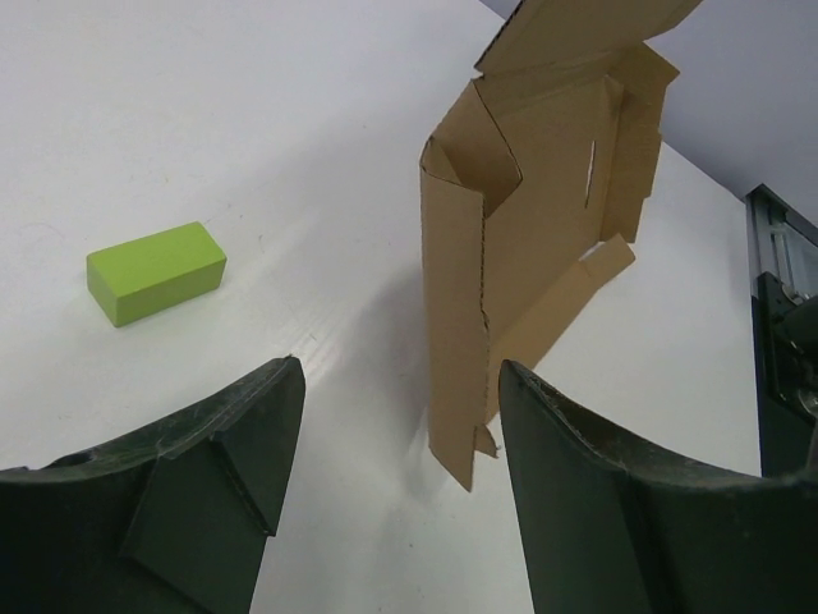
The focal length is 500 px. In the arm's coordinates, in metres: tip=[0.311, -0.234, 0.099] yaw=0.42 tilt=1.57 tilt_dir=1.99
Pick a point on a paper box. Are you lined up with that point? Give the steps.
Paper box: pixel (511, 230)
Going straight down, the gripper lands at: (313, 473)
Offset right in the image: about 0.077 m
Offset up in the image: about 0.131 m
Image right, in the arm's axes = (cos(yaw), sin(yaw)) = (cos(0.42), sin(0.42)) = (0.913, 0.408)
Image up, in the arm's axes = (-sin(yaw), cos(yaw)) = (-0.408, 0.913)
Move = offset right * image right + offset up * image up = 0.077 * (0.913, 0.408) + 0.131 * (-0.408, 0.913) = (0.017, 0.151) m
New position = tip + move = (0.311, -0.234) + (0.017, 0.151) = (0.328, -0.083) m
Length of the move = sqrt(0.017^2 + 0.151^2) = 0.152 m
Lined up (within 0.02 m)? 0.152 >= 0.02, so no
